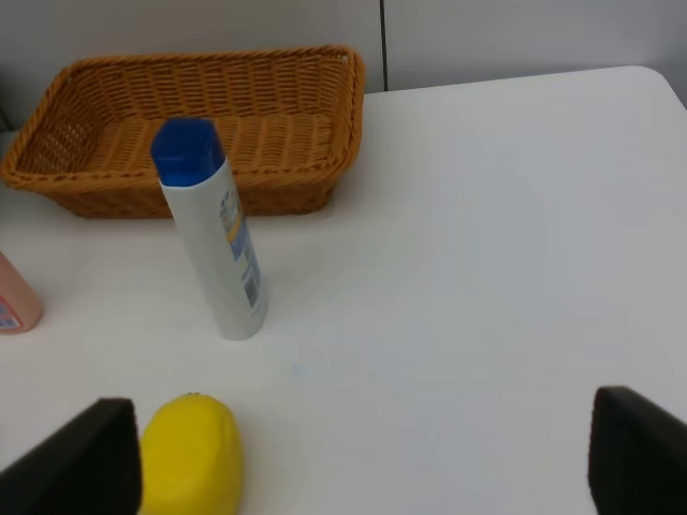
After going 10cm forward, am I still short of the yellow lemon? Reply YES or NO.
YES.
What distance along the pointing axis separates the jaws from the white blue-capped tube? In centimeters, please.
27.1cm.
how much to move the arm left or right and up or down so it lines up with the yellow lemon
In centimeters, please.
8.5cm to the left, 16.0cm down.
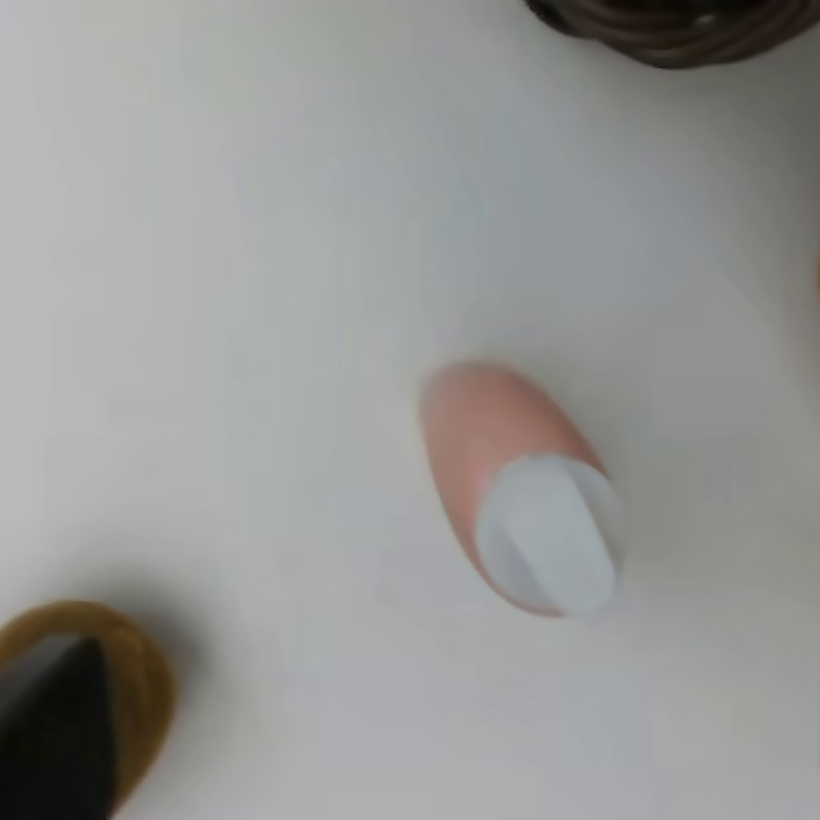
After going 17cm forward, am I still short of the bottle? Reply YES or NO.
NO.
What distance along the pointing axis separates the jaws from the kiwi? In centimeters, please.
11.7cm.
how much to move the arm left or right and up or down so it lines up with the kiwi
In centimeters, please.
7.6cm to the left, 8.9cm down.
